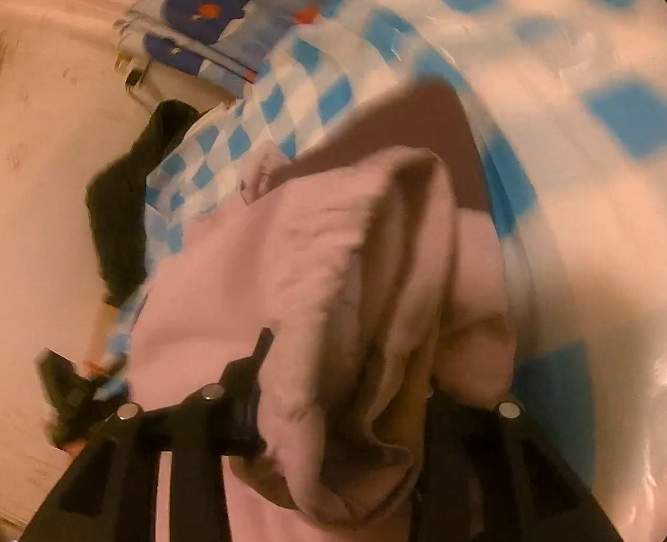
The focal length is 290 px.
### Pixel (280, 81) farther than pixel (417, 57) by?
My estimate is 211 mm.

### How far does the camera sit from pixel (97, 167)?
788 mm.

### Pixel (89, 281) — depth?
Approximately 723 mm.

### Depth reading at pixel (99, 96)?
It's about 740 mm away.

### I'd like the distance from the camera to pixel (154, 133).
Pixel (154, 133) sits about 649 mm away.

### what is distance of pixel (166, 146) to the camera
About 666 mm from the camera.

